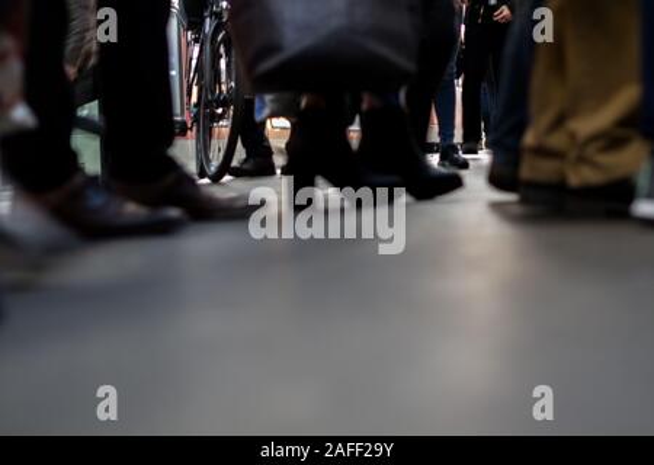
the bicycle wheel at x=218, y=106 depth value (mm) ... 4603
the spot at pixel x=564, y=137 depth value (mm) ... 3065
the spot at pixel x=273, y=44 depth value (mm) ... 2908
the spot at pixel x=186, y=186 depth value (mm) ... 3051
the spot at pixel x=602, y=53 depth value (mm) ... 2980
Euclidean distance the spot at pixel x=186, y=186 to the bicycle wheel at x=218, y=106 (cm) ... 159.3
